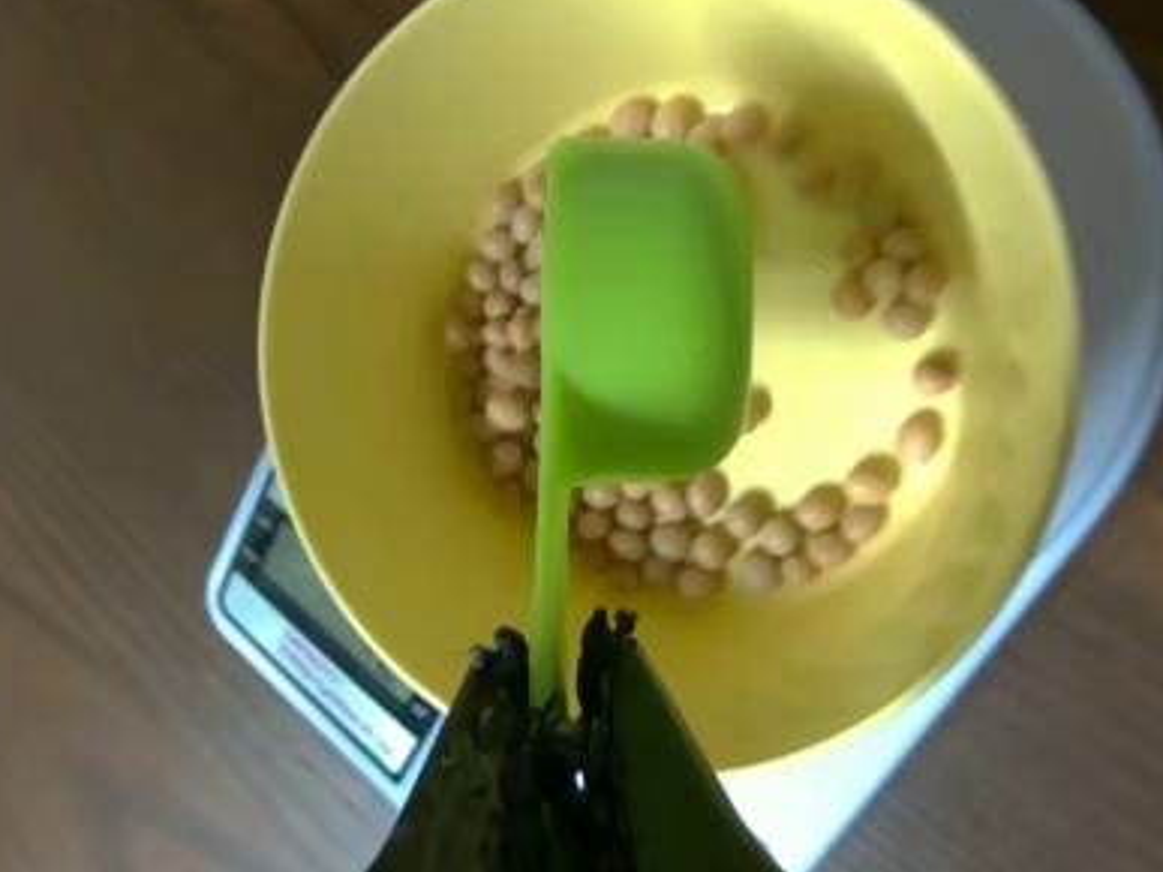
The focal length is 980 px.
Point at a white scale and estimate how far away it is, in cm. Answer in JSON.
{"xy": [1026, 25], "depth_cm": 15.3}
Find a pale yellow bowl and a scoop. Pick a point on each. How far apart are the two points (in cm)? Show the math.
Pale yellow bowl: at (704, 7), depth: about 14.4 cm
Scoop: at (650, 251), depth: about 10.9 cm
Difference across the image: about 4.2 cm
Depth difference = 14.4 - 10.9 = 3.5 cm
Straight-line distance = sqrt(difference across the image^2 + depth difference^2) = sqrt(4.2^2 + 3.5^2) = 5.5 cm
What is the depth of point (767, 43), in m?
0.15
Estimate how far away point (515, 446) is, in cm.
18.0
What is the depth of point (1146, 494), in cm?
17.9
